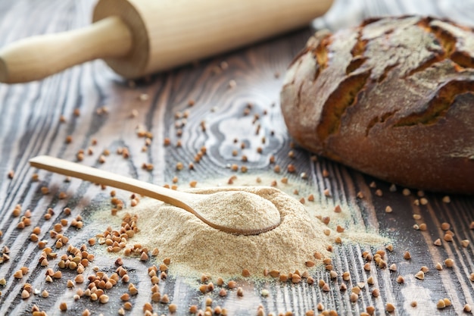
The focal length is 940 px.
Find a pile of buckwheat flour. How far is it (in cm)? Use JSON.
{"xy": [229, 247], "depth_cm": 49.5}
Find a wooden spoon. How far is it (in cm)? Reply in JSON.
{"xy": [179, 199], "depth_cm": 52.5}
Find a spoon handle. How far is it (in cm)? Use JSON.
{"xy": [111, 179], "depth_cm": 55.3}
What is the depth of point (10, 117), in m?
0.67
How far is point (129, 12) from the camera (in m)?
0.69
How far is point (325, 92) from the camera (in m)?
0.57
